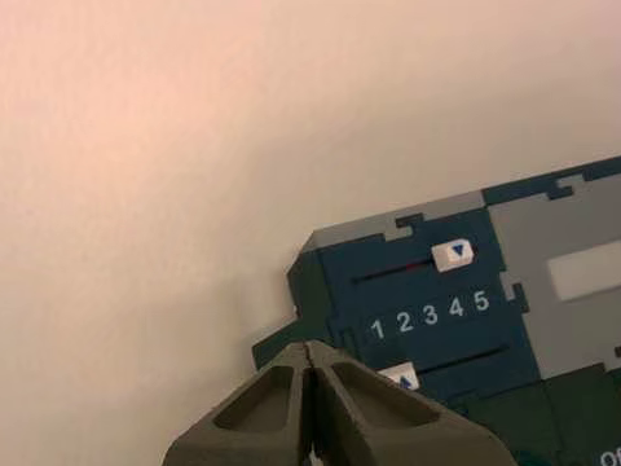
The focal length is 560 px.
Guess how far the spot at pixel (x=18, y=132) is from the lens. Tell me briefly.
Seen from the camera, the spot at pixel (x=18, y=132) lies at a depth of 15.0 in.

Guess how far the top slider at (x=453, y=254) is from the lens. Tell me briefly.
Seen from the camera, the top slider at (x=453, y=254) lies at a depth of 11.7 in.

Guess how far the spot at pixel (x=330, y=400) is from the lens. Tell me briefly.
Seen from the camera, the spot at pixel (x=330, y=400) lies at a depth of 4.3 in.

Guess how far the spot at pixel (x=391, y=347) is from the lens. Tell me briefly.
Seen from the camera, the spot at pixel (x=391, y=347) lies at a depth of 11.7 in.

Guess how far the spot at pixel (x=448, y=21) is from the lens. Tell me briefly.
Seen from the camera, the spot at pixel (x=448, y=21) lies at a depth of 17.6 in.

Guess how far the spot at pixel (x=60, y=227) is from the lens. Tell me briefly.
Seen from the camera, the spot at pixel (x=60, y=227) lies at a depth of 14.6 in.

